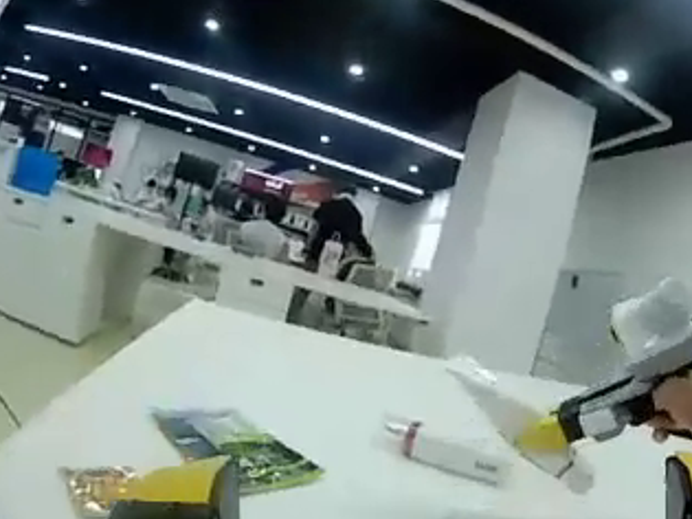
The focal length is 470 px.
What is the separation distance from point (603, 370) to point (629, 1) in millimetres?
2543

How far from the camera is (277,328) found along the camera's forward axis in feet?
3.517

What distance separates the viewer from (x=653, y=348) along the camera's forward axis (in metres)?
0.307

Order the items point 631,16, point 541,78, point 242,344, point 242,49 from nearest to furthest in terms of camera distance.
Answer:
point 242,344 < point 631,16 < point 541,78 < point 242,49

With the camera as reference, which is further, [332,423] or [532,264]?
[532,264]

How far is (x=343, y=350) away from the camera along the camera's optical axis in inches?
40.41

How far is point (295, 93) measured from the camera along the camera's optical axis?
521.4cm

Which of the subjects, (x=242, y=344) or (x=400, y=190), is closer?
(x=242, y=344)

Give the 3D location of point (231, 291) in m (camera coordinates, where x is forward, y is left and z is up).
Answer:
(2.393, 0.604, -0.165)

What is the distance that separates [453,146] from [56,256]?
13.990 feet

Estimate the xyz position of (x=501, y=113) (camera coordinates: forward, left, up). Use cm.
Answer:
(303.1, -107.0, 103.7)

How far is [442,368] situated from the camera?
111.8cm

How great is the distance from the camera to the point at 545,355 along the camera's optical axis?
360.2 centimetres

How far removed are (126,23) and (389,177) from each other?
384.7 centimetres

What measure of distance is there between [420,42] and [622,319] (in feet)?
11.655

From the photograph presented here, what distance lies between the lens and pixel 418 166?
5734 mm

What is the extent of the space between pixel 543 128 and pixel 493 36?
2.569 ft

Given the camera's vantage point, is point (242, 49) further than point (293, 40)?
Yes

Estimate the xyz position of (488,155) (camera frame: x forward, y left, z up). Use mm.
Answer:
(3040, -968, 723)

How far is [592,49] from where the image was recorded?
2.560m

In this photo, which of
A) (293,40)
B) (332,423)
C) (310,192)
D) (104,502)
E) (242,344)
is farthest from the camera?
(310,192)

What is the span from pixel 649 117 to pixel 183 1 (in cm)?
422.4

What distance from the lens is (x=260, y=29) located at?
3.954m
